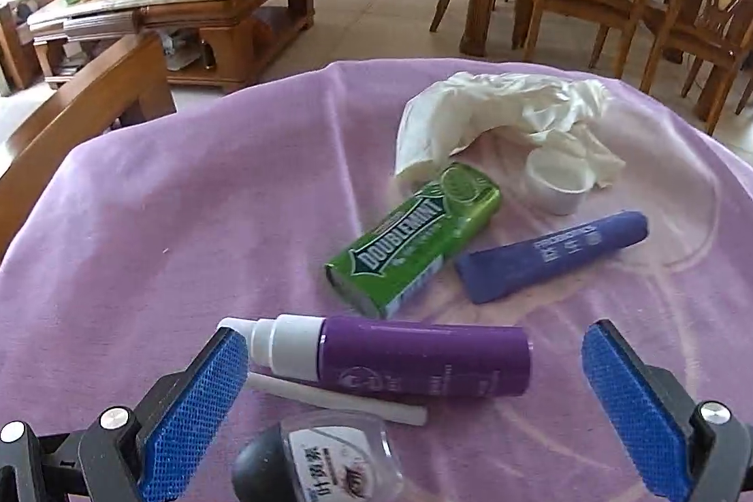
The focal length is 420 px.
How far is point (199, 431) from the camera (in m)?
0.076
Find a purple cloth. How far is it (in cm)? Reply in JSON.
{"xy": [187, 220], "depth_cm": 18.7}
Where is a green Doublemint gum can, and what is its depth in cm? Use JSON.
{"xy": [376, 275], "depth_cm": 16.0}
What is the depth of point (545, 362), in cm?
15.7
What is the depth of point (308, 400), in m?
0.140
